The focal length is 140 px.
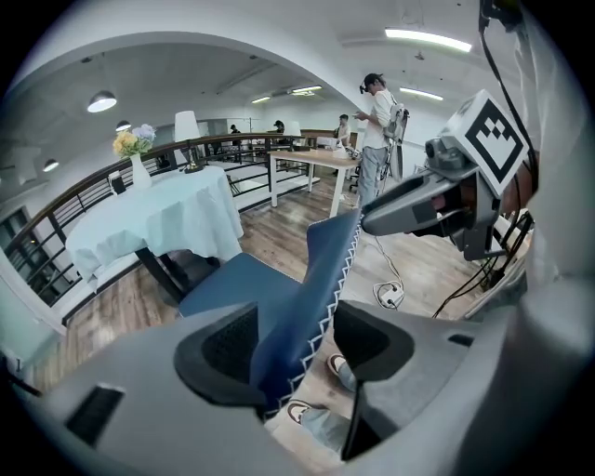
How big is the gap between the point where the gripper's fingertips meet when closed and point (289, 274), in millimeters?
1005

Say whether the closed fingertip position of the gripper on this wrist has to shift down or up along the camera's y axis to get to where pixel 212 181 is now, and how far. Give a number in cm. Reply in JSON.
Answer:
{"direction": "up", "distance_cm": 29.1}

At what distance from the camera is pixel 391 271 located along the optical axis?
112.3 cm

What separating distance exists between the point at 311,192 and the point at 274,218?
3.758ft

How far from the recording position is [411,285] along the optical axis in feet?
3.25

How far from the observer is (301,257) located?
48.51 inches

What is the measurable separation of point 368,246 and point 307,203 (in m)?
1.17

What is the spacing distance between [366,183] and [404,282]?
1108 millimetres

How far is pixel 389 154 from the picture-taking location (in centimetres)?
124.4

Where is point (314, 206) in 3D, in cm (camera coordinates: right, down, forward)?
(28.6, -43.7, 209.1)

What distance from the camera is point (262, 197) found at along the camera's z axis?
2067 mm

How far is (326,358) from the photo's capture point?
63.0cm

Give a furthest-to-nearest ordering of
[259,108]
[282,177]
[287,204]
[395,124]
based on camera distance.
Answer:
[259,108]
[282,177]
[287,204]
[395,124]

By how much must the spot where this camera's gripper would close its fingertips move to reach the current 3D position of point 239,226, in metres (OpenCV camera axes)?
(-0.361, -0.111, 0.733)

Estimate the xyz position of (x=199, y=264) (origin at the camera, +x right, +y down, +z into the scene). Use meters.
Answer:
(-0.850, 0.256, 1.088)

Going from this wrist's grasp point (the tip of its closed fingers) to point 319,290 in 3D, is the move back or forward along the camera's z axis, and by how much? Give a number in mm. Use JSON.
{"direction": "back", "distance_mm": 22}

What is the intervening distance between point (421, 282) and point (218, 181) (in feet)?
5.68

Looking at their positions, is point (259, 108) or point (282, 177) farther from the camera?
point (259, 108)

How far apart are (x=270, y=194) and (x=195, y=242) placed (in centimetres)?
180.3

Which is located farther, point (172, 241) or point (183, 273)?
point (183, 273)

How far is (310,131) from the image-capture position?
5.07 m

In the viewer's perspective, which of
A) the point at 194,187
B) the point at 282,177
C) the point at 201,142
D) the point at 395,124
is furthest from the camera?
the point at 282,177

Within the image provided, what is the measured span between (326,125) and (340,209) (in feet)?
16.24

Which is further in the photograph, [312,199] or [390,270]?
[312,199]

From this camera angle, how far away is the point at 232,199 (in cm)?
77.4

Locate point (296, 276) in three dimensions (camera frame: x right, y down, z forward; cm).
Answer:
(0.2, 32.0, 107.0)

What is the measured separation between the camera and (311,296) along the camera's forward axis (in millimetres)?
87
